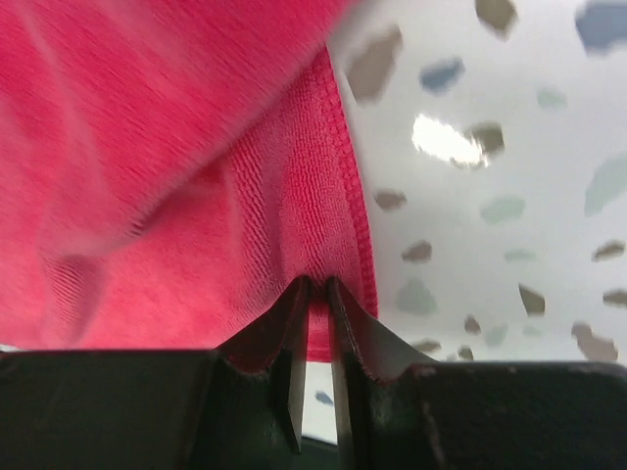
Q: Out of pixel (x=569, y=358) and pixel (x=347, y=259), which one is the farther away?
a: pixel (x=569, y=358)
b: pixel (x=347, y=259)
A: a
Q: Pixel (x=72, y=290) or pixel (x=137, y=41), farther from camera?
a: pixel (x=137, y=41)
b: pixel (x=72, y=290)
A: b
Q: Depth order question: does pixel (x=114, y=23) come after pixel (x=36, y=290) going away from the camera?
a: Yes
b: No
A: b
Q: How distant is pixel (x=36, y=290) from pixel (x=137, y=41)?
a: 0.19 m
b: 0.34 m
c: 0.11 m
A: c
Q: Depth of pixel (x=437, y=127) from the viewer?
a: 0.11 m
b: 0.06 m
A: a
